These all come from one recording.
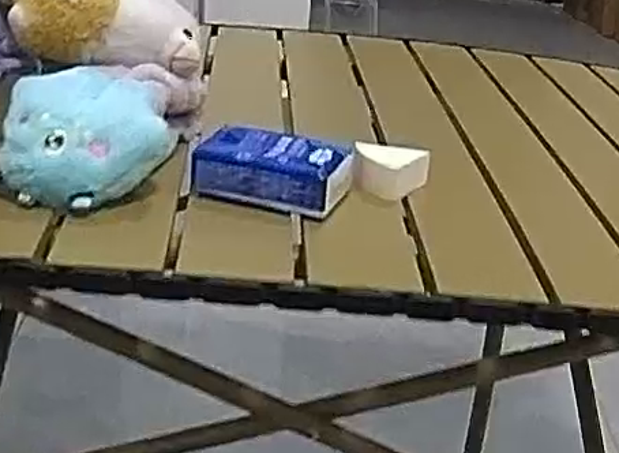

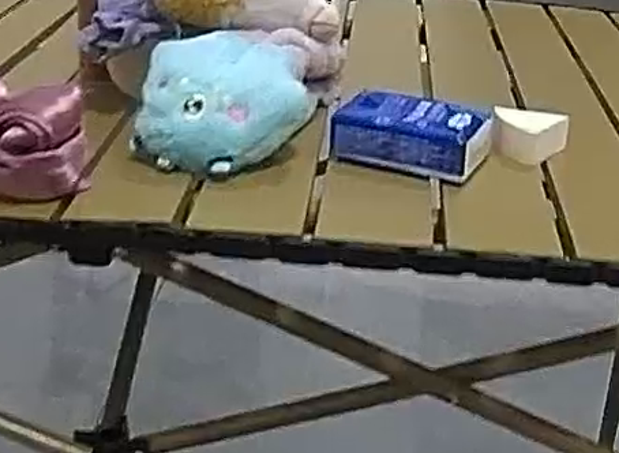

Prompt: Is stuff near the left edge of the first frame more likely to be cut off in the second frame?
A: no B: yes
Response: A

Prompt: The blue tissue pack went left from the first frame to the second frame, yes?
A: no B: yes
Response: A

